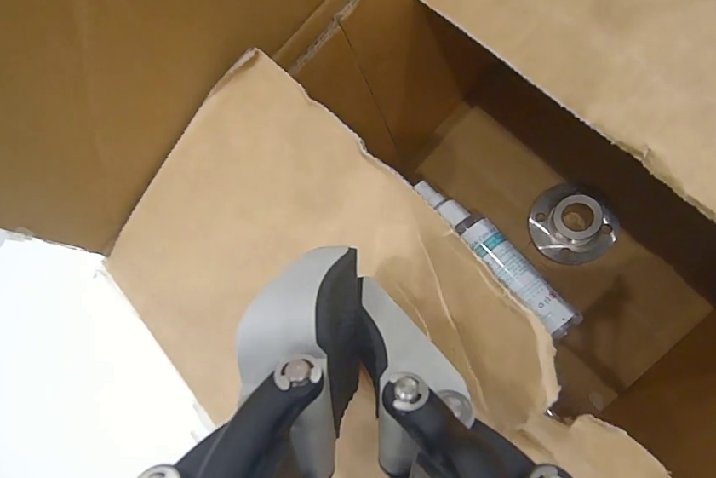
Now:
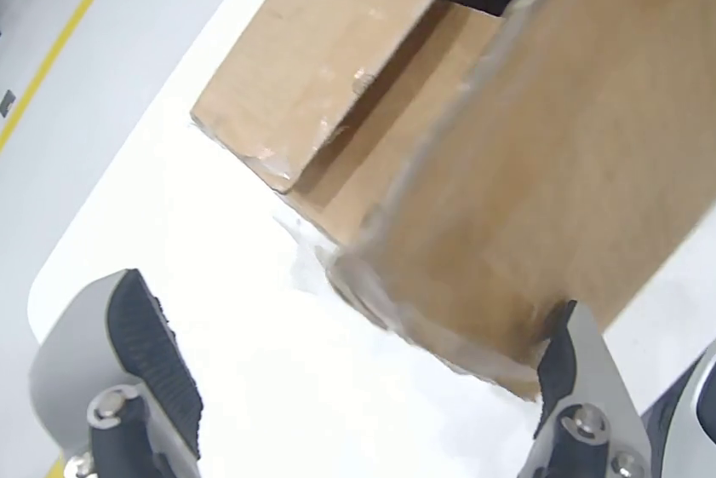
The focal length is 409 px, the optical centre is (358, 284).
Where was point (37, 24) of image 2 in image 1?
out of view
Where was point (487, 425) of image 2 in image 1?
out of view
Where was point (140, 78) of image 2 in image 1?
hidden
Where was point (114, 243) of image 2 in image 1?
[31, 308]
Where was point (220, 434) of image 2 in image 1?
out of view
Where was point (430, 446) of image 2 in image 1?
out of view
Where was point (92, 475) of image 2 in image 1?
on the gripper
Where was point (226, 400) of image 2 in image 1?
out of view
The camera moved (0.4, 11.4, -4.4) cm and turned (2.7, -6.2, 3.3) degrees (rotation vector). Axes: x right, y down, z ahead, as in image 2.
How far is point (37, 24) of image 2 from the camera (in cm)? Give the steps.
Match in image 1: out of view, so can't triangulate
Depth by eye ≈ 187.6 cm
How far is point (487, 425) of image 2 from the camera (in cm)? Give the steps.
Match in image 1: out of view, so can't triangulate
Depth by eye ≈ 30.0 cm
